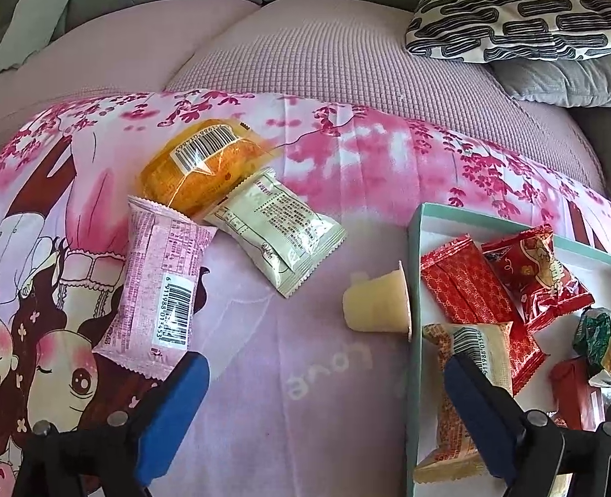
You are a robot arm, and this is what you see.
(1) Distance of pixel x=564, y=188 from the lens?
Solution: 265 millimeters
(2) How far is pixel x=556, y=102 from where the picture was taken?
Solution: 331 millimeters
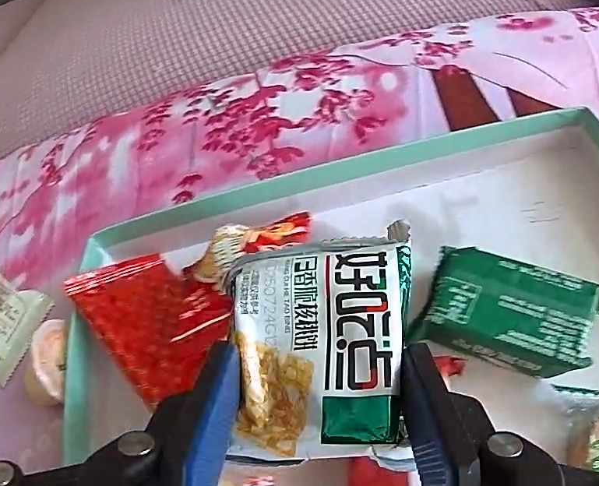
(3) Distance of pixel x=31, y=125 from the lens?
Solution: 406 millimeters
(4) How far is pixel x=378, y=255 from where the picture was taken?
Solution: 126 millimeters
